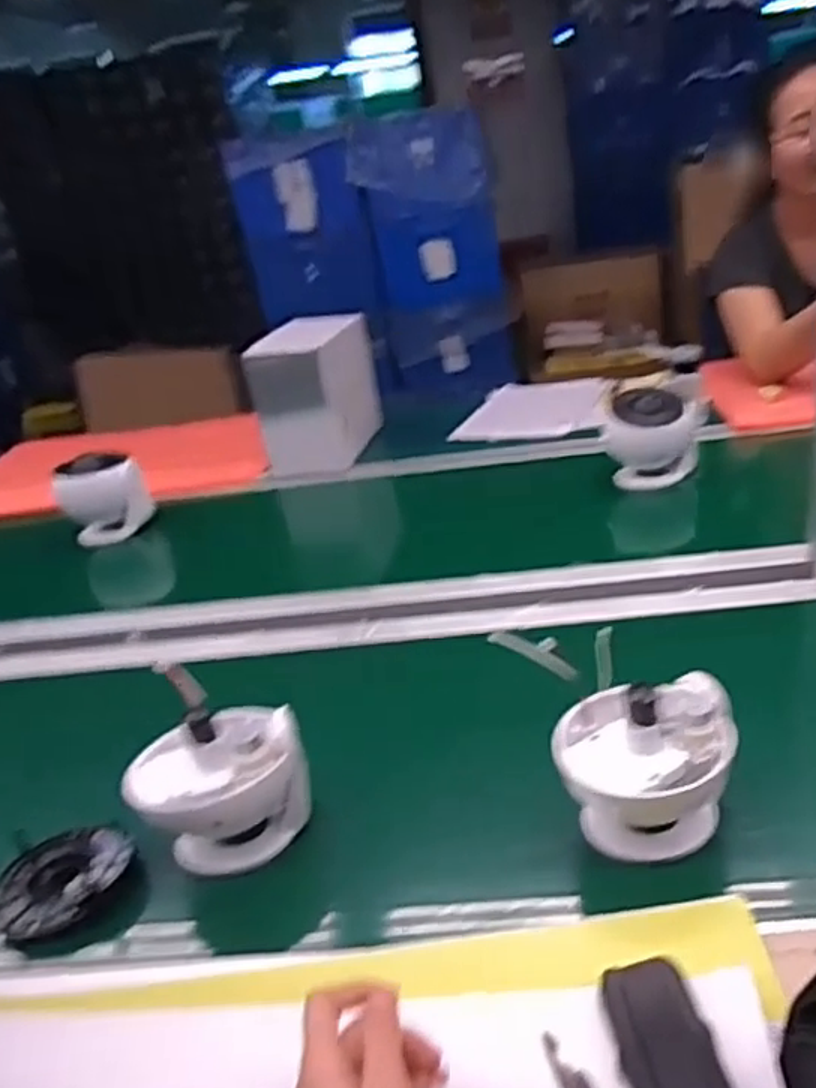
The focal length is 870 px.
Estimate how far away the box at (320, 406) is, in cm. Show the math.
Endpoints: (299, 318), (325, 475)
Physical size ≈ 26.1 cm
Apparent size = √((325 - 299)² + (475 - 318)²) = 159 px
Depth = focal length × physical size / apparent size = 870 × 26.1 / 159 = 142.8 cm
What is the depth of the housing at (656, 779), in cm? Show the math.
Endpoints: (644, 684), (644, 863)
Physical size ≈ 12.6 cm
Apparent size = 863 - 684 = 179 px
Depth = focal length × physical size / apparent size = 870 × 12.6 / 179 = 61.2 cm
